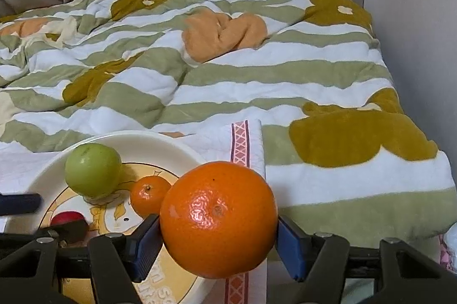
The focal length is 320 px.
[request] Would moving the gripper leftward in the image take it from the green apple toward the orange at (220,210)?
[reply] No.
[request] If a robot cleared objects in order of distance from the camera, farthest first, would the green apple be cleared before the orange at (220,210)?
[reply] Yes.
[request] After a quarter turn clockwise, is the green apple below or above the orange at (220,210)?
[reply] Above.
[request] Considering only the orange at (220,210) and the green apple, is the orange at (220,210) in the foreground or the background?
[reply] The foreground.
